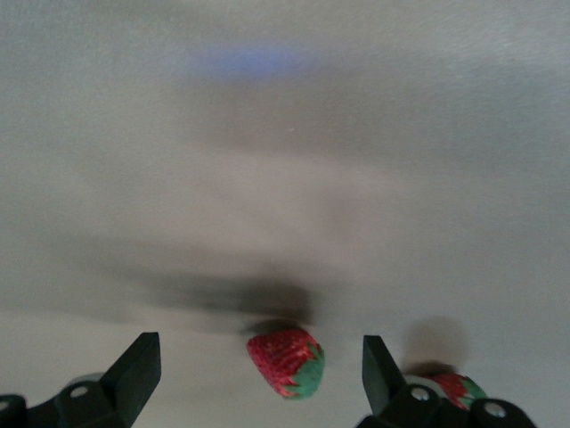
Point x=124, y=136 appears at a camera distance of 0.130 metres.
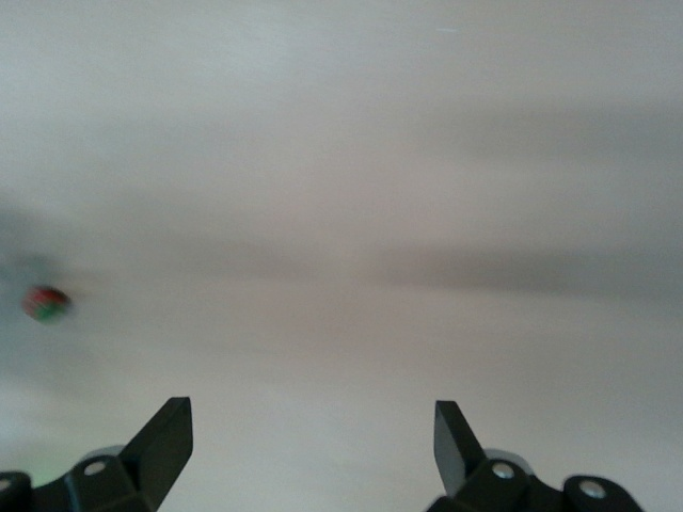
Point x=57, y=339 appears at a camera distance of 0.469 metres.
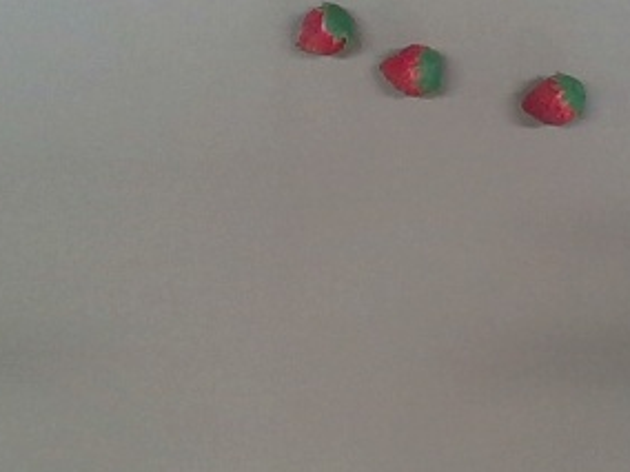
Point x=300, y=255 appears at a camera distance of 0.591 metres.
